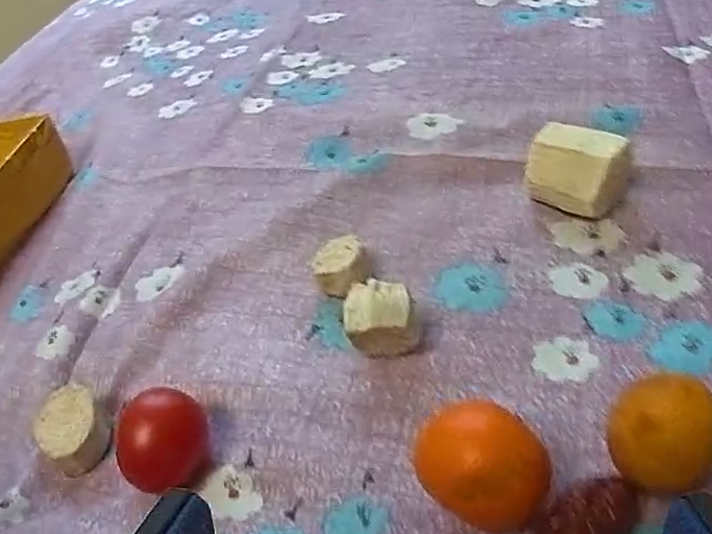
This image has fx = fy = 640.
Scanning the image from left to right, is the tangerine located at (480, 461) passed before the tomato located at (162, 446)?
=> no
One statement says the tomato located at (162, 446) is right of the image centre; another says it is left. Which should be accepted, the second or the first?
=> the second
